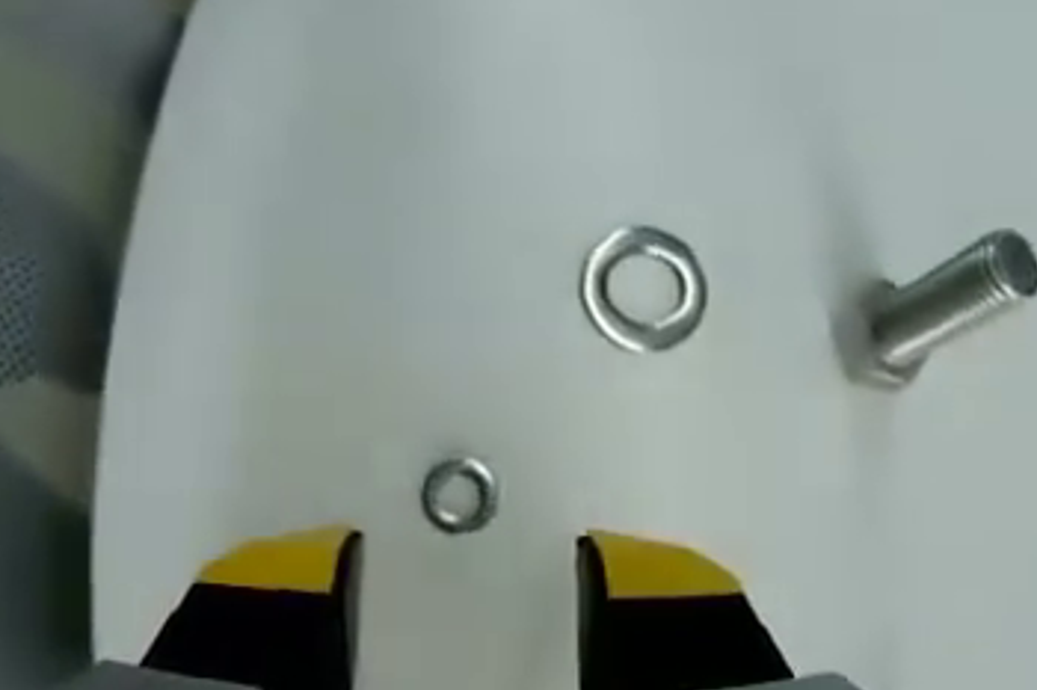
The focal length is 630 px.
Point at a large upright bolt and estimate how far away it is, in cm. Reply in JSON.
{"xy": [943, 303], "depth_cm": 11.2}
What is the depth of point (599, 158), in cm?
17.9
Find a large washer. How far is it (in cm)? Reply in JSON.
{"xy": [650, 288], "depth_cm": 16.3}
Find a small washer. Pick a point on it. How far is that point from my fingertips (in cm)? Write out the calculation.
Where the fingertips would meet: pixel (461, 552), depth ≈ 12.5 cm
Small washer: pixel (457, 496), depth ≈ 14.7 cm
Forward = object depth - fingertip depth = 14.7 - 12.5 = 2.2 cm
Right of the fingertips ≈ 0.0 cm
Down from the fingertips ≈ -0.5 cm
Distance = √(forward² + right² + down²) = √(2.2² + 0.0² + (-0.5)²) = 2.3 cm
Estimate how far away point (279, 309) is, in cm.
16.8
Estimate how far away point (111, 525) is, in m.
0.148
